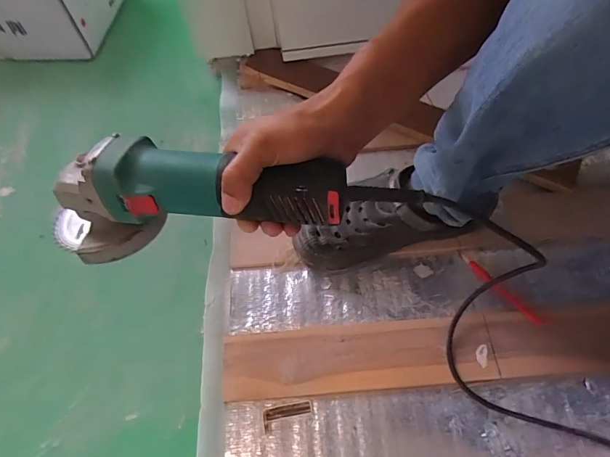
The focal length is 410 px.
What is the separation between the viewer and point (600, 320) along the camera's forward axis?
1.692 ft

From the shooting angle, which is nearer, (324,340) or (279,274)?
(324,340)

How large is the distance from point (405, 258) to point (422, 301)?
65 millimetres

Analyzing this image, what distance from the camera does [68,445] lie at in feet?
1.611

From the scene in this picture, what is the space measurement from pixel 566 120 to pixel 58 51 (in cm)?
91.4

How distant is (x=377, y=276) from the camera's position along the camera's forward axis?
57.2cm

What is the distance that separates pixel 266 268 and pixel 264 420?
7.88 inches

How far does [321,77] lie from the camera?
2.513 ft

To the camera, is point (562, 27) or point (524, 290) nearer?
point (562, 27)

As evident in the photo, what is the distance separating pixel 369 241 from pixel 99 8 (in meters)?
0.687

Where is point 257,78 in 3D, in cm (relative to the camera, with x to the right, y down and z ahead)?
(-8.7, -27.8, 75.8)

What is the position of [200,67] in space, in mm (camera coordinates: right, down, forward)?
(-201, -313, 795)

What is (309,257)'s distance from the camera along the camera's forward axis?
21.62 inches

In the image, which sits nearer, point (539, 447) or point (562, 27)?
point (562, 27)

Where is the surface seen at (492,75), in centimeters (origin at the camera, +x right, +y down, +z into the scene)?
(12.4, -10.1, 26.3)

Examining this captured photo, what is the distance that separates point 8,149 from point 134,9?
0.383 meters

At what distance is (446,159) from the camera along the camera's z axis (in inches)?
14.23

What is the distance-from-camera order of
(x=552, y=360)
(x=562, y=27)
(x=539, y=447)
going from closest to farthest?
(x=562, y=27), (x=539, y=447), (x=552, y=360)

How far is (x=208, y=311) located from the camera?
1.817 feet

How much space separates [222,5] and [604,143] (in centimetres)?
71.7

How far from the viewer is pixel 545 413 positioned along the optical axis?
469 mm

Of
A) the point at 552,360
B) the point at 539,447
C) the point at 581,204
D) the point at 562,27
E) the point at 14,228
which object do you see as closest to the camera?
the point at 562,27

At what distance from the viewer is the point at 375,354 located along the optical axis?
51.1cm
